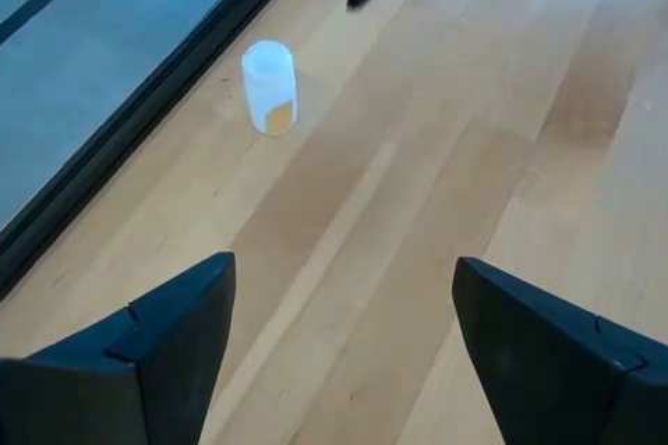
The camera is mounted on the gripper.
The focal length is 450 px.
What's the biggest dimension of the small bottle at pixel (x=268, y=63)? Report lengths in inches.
2.6in.
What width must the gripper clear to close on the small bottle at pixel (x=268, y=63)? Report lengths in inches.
1.2in.
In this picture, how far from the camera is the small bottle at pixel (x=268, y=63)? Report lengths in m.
0.277m.
